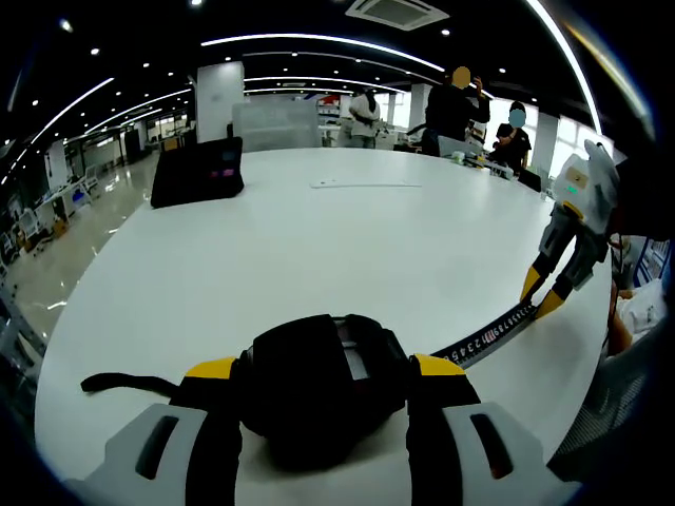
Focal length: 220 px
Of the surface at column 514, row 322 and the case at column 317, row 391, the one farther from the camera is the surface at column 514, row 322.
Of the surface at column 263, row 114 and the surface at column 179, row 134, the one farther from the camera is the surface at column 179, row 134.
Of the surface at column 219, row 284 and the surface at column 184, row 236, the one farther from the camera is the surface at column 184, row 236.
Of the surface at column 301, row 92 and the surface at column 227, row 374, the one farther from the camera is the surface at column 301, row 92.
Measured point to point, the case at column 317, row 391 and the surface at column 301, row 92 are 706 centimetres apart.
